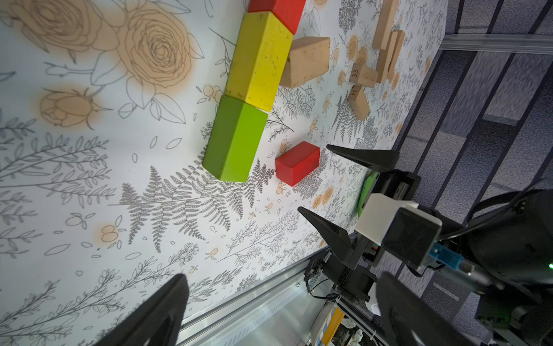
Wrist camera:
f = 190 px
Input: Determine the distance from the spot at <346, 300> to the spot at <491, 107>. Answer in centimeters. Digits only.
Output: 72.3
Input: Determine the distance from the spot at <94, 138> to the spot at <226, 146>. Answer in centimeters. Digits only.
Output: 7.8
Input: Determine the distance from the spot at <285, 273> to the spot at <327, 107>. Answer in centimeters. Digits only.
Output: 32.2
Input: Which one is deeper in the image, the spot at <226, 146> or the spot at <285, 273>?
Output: spot at <285, 273>
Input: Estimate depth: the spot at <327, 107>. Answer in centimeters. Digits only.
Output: 28.6
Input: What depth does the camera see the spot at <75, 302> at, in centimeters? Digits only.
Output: 14.0
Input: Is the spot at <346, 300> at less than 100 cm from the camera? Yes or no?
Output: yes
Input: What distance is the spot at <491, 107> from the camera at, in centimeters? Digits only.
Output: 61.9
